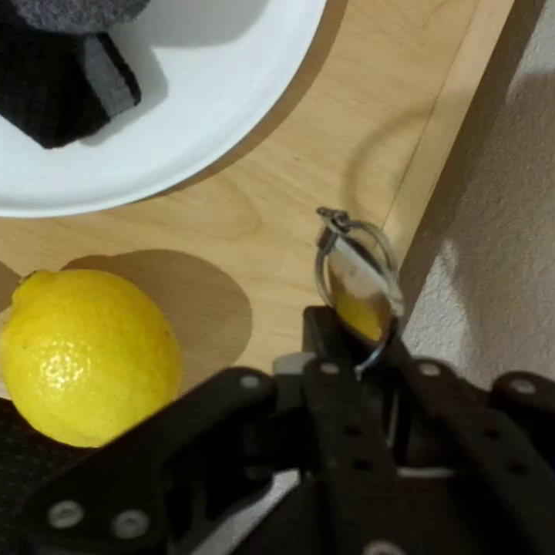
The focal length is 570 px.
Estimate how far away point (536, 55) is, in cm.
42.4
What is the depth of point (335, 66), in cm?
27.0
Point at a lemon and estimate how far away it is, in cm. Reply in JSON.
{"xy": [90, 351], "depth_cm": 20.1}
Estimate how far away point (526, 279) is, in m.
0.36
